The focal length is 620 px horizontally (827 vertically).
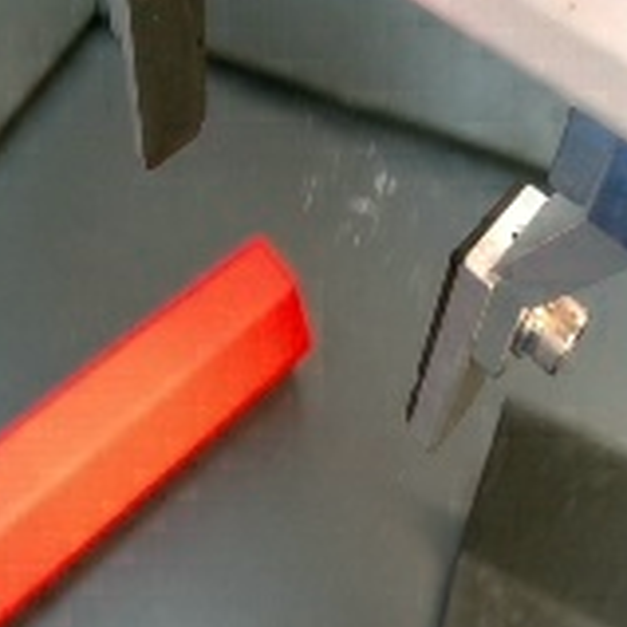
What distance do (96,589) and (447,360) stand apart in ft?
0.44

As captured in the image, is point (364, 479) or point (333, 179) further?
point (333, 179)

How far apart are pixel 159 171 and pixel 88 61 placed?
8.3cm

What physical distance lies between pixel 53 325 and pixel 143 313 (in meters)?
0.04

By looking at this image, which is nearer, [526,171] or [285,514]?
[285,514]

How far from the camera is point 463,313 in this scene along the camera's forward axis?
4.81 inches

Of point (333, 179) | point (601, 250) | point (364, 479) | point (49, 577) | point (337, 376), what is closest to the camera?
point (601, 250)

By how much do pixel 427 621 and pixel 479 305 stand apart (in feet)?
0.36

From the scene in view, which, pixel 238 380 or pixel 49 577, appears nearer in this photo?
pixel 49 577

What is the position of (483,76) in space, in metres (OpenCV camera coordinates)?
(0.076, -0.080, 0.296)

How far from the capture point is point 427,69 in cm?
30.2

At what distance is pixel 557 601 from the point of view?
0.645 feet

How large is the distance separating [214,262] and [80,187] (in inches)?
2.99

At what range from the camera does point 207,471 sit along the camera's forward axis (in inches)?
8.68

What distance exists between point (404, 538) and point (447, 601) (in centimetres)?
2.2

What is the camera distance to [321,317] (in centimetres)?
25.7

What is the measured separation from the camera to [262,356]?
0.21 metres

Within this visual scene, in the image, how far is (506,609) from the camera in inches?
7.69

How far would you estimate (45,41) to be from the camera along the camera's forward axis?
0.32 meters

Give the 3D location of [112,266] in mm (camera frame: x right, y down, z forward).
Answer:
(-88, -16, 266)

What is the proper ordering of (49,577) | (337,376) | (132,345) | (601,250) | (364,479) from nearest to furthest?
(601,250) < (49,577) < (132,345) < (364,479) < (337,376)

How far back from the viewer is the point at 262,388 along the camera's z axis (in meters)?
0.22

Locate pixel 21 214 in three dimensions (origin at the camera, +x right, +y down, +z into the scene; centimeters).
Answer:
(-13.6, -3.5, 27.9)
